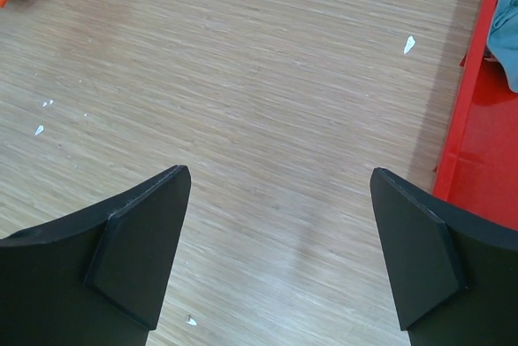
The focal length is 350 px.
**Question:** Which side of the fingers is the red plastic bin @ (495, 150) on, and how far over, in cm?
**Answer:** right 24.8

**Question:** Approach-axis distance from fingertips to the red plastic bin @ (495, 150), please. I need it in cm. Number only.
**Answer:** 16.0

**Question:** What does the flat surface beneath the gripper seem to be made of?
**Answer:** Wood or wood-look laminate

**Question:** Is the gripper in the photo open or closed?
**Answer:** The gripper is open, with a wide gap between its two fingers.

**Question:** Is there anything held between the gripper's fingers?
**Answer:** No, nothing is held.

